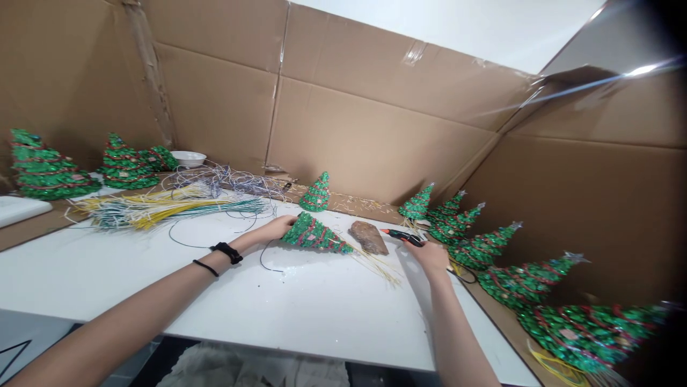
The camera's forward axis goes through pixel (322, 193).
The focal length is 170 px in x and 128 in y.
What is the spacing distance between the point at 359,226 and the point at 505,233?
0.368 m

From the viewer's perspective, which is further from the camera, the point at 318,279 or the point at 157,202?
the point at 157,202

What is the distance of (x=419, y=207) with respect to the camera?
0.661 meters

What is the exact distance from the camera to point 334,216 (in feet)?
1.853

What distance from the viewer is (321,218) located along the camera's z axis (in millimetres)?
552

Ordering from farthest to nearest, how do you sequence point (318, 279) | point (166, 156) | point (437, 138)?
point (437, 138) > point (166, 156) > point (318, 279)

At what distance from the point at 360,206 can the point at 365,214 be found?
0.216 feet

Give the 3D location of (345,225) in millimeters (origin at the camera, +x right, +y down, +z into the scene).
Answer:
(73, 131, 529)

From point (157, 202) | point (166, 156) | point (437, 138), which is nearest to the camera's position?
point (157, 202)

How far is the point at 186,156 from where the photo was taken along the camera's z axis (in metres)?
0.604

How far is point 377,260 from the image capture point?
1.393 feet

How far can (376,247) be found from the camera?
45.7 cm

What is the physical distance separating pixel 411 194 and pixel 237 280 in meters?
0.726

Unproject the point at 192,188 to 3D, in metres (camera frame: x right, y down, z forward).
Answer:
(-0.364, -0.020, 0.479)

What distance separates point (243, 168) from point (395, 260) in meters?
0.675

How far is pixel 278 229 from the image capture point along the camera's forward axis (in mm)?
348

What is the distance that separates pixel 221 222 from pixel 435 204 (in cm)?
81.4

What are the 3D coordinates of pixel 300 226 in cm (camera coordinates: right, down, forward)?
(-4.4, 8.8, 34.9)

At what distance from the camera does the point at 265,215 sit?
0.480 m

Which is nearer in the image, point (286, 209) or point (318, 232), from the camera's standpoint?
point (318, 232)

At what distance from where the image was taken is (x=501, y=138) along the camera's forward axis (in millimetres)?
564

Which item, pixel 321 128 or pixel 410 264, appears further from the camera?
pixel 321 128

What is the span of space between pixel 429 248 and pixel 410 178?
40.3 cm
